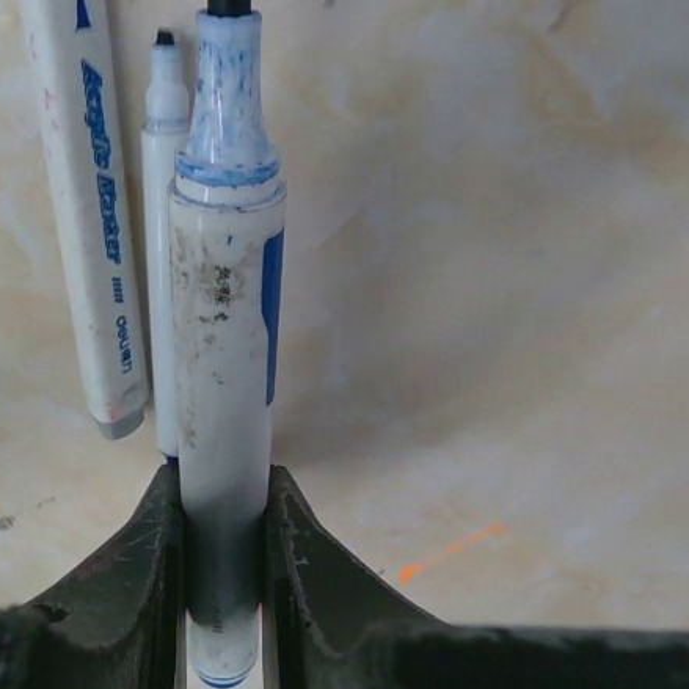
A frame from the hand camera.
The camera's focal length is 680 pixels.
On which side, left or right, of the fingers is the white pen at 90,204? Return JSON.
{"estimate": "left"}
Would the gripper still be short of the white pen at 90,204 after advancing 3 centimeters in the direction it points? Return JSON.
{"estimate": false}
